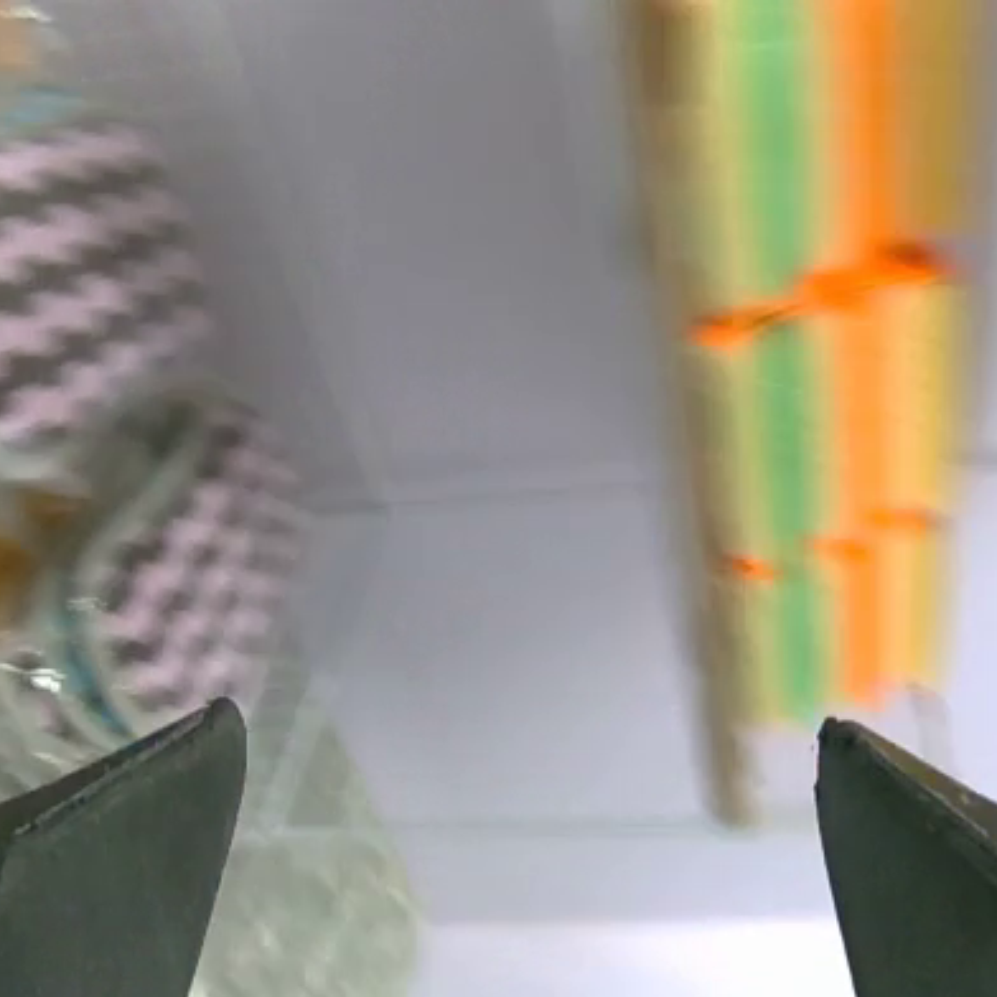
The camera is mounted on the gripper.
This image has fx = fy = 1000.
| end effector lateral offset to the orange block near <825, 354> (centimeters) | right by 7.0 |
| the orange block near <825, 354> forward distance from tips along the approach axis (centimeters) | 13.2 |
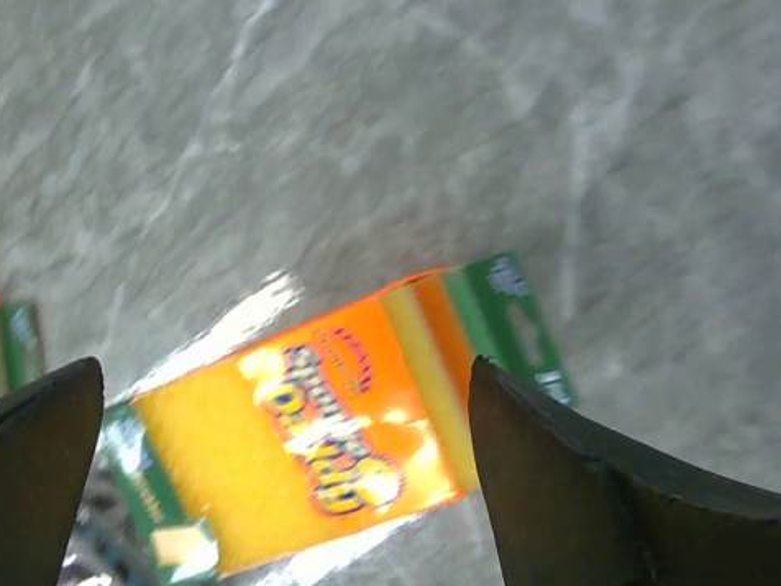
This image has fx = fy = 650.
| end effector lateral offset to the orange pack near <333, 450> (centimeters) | right by 1.5 |
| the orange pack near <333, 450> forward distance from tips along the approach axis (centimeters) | 1.6 |
